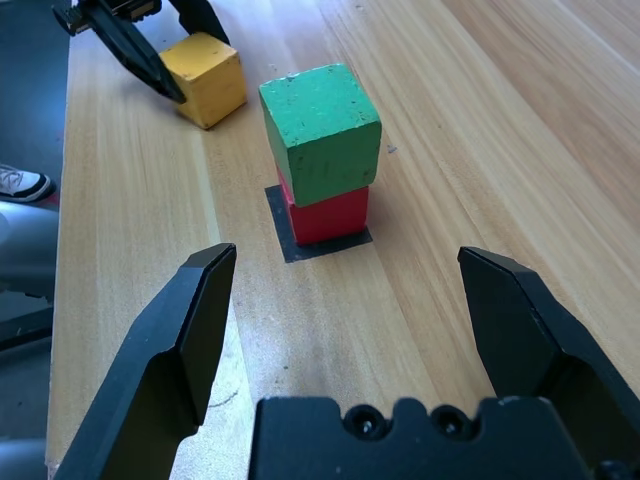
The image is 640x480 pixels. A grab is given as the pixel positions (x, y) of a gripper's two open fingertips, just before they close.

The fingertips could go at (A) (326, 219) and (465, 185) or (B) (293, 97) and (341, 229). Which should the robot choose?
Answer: B

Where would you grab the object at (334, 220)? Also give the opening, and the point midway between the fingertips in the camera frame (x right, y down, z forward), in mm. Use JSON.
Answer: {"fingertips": [[255, 171], [382, 136]], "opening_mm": 63, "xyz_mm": [3, -40, 184]}

